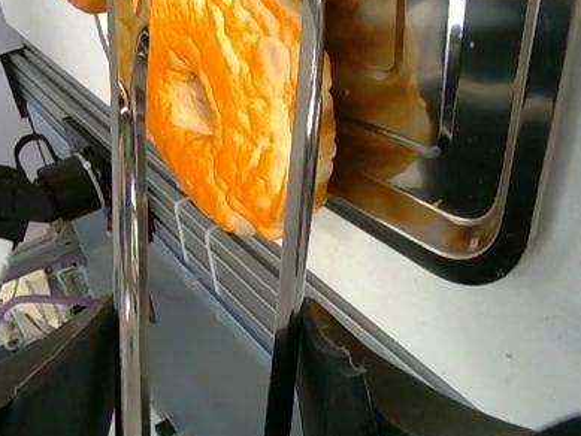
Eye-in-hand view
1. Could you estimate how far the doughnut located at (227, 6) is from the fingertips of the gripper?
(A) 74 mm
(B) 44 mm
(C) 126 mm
C
